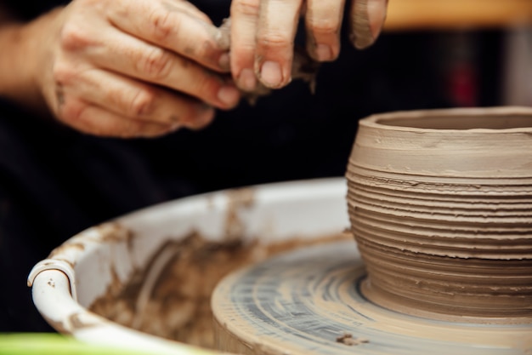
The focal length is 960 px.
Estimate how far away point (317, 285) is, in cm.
58.6
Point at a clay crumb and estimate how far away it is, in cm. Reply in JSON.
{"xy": [351, 340], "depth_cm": 50.1}
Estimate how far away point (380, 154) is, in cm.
52.9
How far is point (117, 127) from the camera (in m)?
0.623
